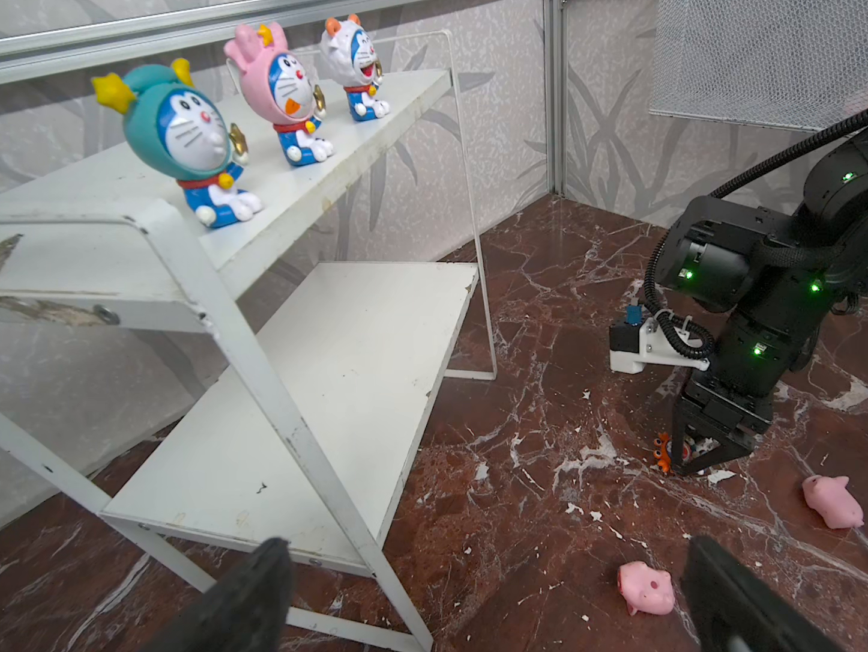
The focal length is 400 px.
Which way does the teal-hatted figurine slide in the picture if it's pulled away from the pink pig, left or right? left
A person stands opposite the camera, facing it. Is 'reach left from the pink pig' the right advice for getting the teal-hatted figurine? no
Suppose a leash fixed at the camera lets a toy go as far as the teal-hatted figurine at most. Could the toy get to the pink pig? no
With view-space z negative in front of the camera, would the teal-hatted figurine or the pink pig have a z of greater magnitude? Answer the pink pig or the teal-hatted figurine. the pink pig
